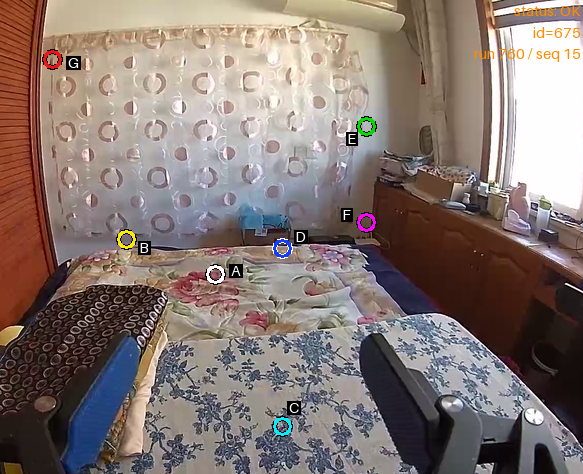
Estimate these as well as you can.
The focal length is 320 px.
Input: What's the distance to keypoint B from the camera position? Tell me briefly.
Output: 198 centimeters.
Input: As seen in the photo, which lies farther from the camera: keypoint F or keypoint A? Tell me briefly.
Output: keypoint F
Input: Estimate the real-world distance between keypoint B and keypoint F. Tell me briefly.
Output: The distance is about 174 centimeters.
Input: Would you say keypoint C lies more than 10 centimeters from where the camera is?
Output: Yes
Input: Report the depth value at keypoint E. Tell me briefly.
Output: 219 centimeters from the camera.
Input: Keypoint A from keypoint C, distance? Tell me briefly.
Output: About 95 centimeters, straight-line.
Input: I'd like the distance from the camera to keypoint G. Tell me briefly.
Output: Keypoint G sits about 146 centimeters away.
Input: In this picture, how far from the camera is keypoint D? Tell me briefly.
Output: Estimated at 154 centimeters.
